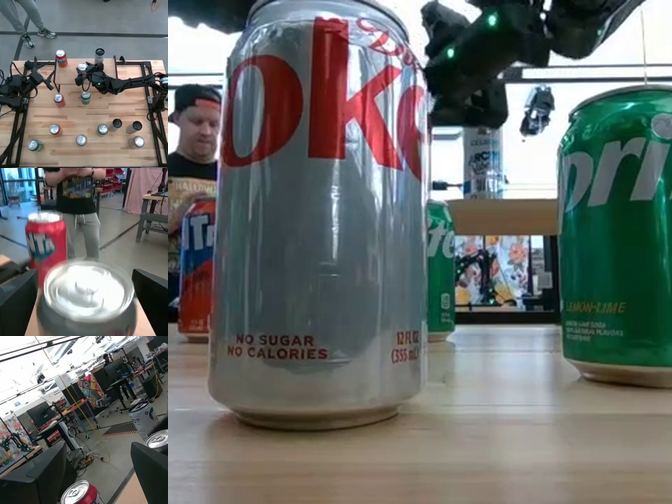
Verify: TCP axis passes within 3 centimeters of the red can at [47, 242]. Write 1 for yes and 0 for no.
0
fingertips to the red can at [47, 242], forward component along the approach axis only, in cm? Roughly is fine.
12 centimeters
